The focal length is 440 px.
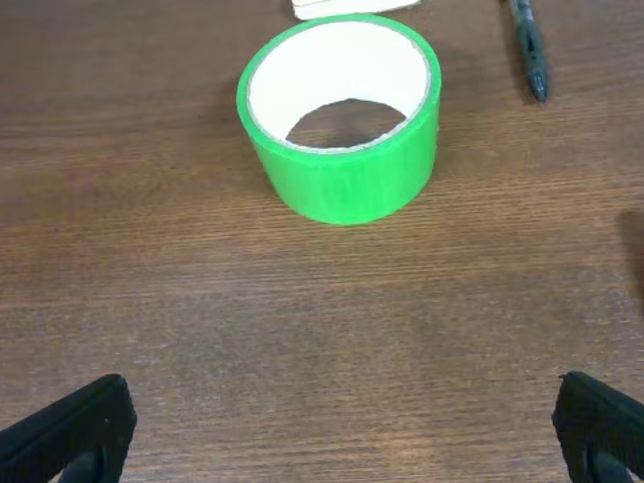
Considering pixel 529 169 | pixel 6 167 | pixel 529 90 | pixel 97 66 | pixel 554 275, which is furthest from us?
pixel 97 66

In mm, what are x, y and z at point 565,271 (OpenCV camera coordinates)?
(106, 13, 182)

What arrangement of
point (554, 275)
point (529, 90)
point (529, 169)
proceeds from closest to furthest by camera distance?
point (554, 275) < point (529, 169) < point (529, 90)

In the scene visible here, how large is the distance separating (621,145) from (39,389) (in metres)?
0.30

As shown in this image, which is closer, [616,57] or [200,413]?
[200,413]

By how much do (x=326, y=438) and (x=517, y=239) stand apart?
0.12 m

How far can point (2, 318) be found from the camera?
0.725 ft

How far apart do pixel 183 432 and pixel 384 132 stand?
0.17m

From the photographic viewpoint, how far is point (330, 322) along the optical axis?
190mm

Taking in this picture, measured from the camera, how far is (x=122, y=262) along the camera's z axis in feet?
0.74

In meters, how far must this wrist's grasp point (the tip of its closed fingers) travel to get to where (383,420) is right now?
0.08

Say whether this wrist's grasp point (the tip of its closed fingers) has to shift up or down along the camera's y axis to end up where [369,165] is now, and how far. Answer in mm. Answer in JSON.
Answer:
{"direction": "up", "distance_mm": 64}

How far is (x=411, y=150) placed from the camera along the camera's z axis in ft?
0.58

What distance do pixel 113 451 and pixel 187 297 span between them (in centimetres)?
12.1

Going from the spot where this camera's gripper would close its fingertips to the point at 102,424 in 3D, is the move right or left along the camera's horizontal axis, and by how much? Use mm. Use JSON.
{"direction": "left", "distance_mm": 48}

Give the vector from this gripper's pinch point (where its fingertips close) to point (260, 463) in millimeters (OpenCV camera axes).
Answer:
(-29, 52, 74)

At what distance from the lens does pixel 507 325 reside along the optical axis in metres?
0.18

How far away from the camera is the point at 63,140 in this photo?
273 millimetres

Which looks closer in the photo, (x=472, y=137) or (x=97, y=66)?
(x=472, y=137)

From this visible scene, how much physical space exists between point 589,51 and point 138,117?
0.27 m

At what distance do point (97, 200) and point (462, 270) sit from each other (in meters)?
0.20

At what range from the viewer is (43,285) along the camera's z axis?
22.6cm

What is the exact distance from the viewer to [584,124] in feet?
0.70

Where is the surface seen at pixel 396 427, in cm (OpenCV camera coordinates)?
(2.9, 7.2, 16.6)

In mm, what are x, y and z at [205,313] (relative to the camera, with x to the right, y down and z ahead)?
(-53, 33, 203)

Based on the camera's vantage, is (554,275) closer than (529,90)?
Yes

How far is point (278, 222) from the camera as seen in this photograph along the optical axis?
0.22 m
